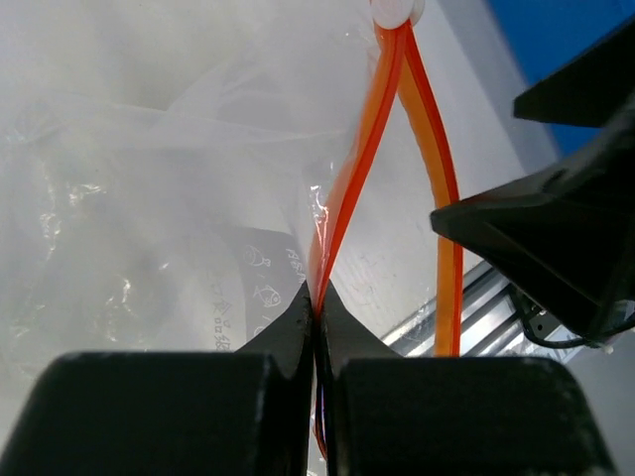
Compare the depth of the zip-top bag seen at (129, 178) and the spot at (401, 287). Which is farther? spot at (401, 287)
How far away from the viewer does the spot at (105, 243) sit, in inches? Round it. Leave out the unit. 11
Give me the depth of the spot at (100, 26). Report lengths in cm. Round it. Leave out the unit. 27
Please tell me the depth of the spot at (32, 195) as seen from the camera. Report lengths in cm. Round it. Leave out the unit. 26
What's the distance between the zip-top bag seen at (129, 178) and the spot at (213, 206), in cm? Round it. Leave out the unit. 6
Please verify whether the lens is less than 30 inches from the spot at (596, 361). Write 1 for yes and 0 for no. 1
